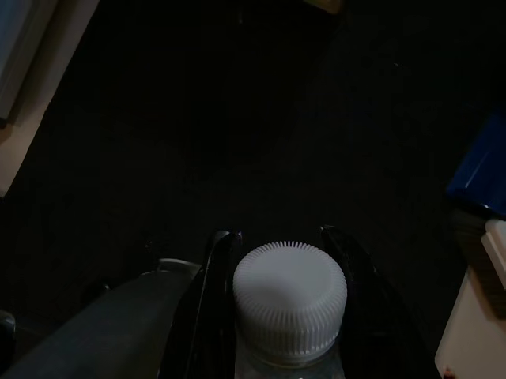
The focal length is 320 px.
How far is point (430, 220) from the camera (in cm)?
63.9
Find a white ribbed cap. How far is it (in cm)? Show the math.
Location: (288, 283)
Endpoints: (236, 303), (345, 303)
Span in pixels = 345 - 236 = 109 px
Actual span ≈ 2.4 cm
Depth = focal length * actual span / span in pixels = 320 * 2.4 / 109 = 7.0 cm
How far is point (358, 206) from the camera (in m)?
0.642
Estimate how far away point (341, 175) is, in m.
0.642
